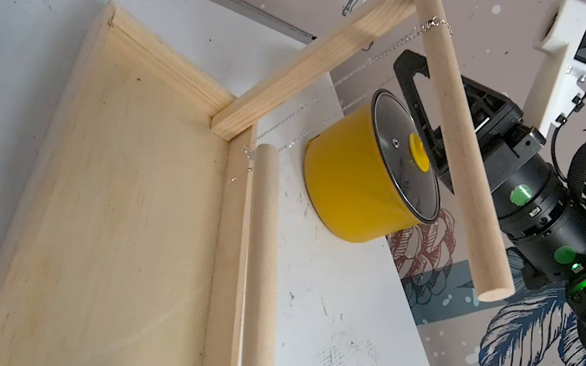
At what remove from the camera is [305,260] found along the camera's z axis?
46.0 cm

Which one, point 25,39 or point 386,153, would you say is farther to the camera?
point 386,153

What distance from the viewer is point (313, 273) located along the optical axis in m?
0.46

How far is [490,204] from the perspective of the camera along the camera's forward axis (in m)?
0.18

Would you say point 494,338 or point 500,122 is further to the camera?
point 494,338

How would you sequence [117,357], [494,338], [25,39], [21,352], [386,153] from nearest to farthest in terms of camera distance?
[21,352] → [117,357] → [25,39] → [386,153] → [494,338]

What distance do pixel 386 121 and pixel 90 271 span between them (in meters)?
0.33

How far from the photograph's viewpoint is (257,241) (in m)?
0.20

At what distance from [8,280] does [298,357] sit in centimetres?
25.7

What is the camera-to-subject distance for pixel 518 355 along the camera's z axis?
561 mm

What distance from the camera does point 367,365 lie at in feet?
1.55

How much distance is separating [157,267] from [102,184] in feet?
0.23

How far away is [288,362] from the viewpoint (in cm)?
38.2

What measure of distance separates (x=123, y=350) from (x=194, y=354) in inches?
2.18

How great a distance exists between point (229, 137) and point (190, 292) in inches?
6.18

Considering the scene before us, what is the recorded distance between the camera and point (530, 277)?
0.29 metres

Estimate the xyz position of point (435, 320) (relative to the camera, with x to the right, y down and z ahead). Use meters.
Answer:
(0.256, 0.232, 0.654)

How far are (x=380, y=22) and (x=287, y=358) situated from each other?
29.7cm

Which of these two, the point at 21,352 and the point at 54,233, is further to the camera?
the point at 54,233

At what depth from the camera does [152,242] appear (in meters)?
0.33

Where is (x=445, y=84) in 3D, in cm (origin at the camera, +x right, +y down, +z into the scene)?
(8.9, -5.3, 22.3)

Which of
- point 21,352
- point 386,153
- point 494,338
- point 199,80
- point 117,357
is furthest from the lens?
point 494,338

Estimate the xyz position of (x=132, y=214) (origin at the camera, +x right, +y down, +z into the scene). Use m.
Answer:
(-0.120, 0.025, 0.325)
